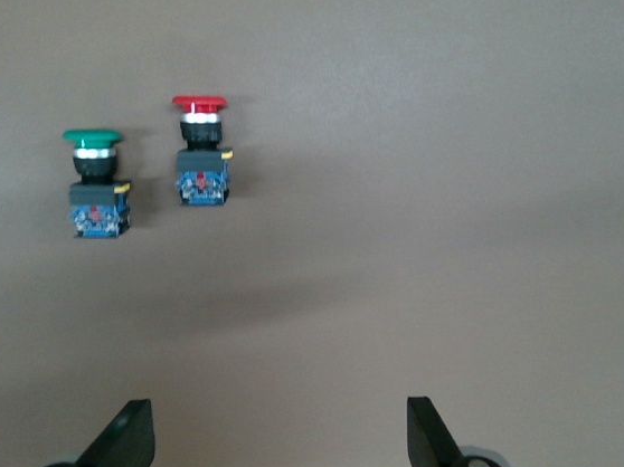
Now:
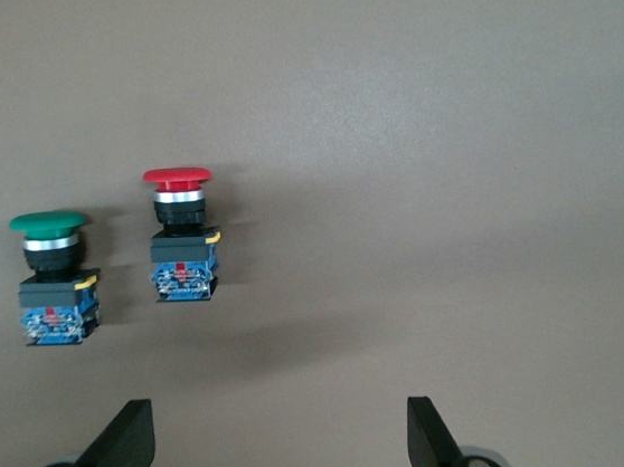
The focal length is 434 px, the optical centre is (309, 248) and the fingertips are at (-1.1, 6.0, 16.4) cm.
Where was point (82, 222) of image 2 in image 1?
[119, 138]
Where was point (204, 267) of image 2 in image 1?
[220, 177]
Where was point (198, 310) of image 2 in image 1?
[213, 215]
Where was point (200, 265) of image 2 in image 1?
[216, 175]
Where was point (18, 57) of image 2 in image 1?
out of view
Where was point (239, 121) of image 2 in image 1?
[251, 59]
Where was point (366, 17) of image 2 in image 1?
out of view
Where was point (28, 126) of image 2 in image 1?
[74, 56]
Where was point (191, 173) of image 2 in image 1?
[212, 99]
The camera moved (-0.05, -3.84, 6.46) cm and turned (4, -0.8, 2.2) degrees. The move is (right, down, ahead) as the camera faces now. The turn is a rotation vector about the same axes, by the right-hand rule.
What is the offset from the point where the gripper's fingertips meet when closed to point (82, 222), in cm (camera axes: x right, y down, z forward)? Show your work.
Match in image 1: (119, 138)
Lens distortion: small
With the camera's turn undone = (119, 138) rotated by (-4, 0.8, -2.2) degrees = (125, 177)
Parallax in y = 177 - 222 = -45 px
Pixels from centre = 177 - 248 = -71 px
Depth = (focal length * move down - pixels from centre * move ahead) / parallax = (434 * (-3.84) - (-71) * 6.46) / (-45) = (-1666.56 - (-458.66)) / (-45) = -1207.9 / (-45) = 26.8 cm
Right of the camera = (x - centre x) * depth / focal length = (82 - 309) * 26.8 / 434 = -14.0 cm
Down from the camera = (y - centre y) * depth / focal length = (222 - 248) * 26.8 / 434 = -1.6 cm
From the fingertips = (right, down, depth) - fingertips = (-14.0, -1.6, 26.8) - (-1.1, 6.0, 16.4) = (-12.9, -7.6, 10.4) cm
Between the fingers? no
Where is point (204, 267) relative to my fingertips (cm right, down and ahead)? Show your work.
Match in image 1: (220, 177)
Lens distortion: small
With the camera's turn undone = (220, 177) rotated by (-4, 0.8, -2.2) degrees = (225, 211)
Parallax in y = 211 - 267 = -56 px
Pixels from centre = 211 - 248 = -37 px
Depth = (focal length * move down - pixels from centre * move ahead) / parallax = (434 * (-3.84) - (-37) * 6.46) / (-56) = (-1666.56 - (-239.02)) / (-56) = -1427.54 / (-56) = 25.5 cm
Right of the camera = (x - centre x) * depth / focal length = (204 - 309) * 25.5 / 434 = -6.2 cm
Down from the camera = (y - centre y) * depth / focal length = (267 - 248) * 25.5 / 434 = 1.1 cm
From the fingertips = (right, down, depth) - fingertips = (-6.2, 1.1, 25.5) - (-1.1, 6.0, 16.4) = (-5.1, -4.9, 9.1) cm
Between the fingers? no
